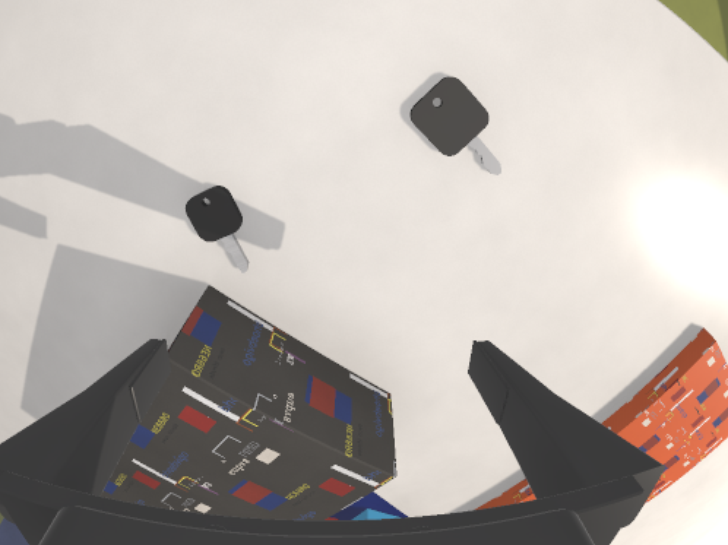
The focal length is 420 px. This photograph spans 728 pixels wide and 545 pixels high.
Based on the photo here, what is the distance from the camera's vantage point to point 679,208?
17.9 centimetres

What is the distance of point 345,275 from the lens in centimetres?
19.2

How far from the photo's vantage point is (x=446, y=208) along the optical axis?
0.178 meters

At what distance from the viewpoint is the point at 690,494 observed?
0.339 meters

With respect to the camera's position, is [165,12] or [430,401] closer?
[165,12]

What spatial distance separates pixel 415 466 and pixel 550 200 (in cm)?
19.1

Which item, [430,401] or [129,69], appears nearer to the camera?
[129,69]

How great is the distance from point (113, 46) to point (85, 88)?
0.024m

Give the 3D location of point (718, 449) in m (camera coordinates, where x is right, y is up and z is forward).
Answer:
(0.375, -0.183, 0.298)

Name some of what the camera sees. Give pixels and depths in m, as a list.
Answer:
- key (218, 221): 0.174 m
- box (256, 425): 0.159 m
- book (673, 415): 0.235 m

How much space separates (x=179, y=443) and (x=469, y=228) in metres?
0.164

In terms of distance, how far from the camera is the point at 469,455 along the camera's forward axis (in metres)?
0.259

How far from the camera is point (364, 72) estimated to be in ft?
0.492

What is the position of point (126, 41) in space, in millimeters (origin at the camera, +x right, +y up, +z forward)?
(-98, 99, 137)

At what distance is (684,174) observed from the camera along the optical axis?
0.170 m

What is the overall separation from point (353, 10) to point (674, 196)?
7.17 inches

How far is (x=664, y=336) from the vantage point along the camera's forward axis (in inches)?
8.60
